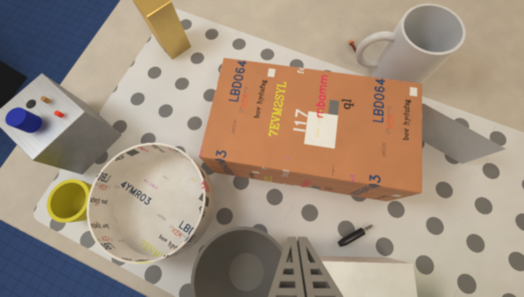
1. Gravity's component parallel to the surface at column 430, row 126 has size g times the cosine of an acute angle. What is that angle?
roughly 0°
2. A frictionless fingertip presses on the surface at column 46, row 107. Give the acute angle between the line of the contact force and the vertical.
roughly 0°
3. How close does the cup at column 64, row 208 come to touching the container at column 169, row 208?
roughly 10 mm
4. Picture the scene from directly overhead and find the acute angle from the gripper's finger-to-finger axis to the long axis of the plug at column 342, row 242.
roughly 28°
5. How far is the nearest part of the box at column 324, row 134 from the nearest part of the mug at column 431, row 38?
roughly 30 mm
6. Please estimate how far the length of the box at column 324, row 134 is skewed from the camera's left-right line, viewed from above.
roughly 10°
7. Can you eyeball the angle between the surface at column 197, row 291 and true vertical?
roughly 13°
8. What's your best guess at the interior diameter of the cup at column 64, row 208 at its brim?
roughly 42 mm
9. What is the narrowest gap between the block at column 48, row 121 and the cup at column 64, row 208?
roughly 16 mm
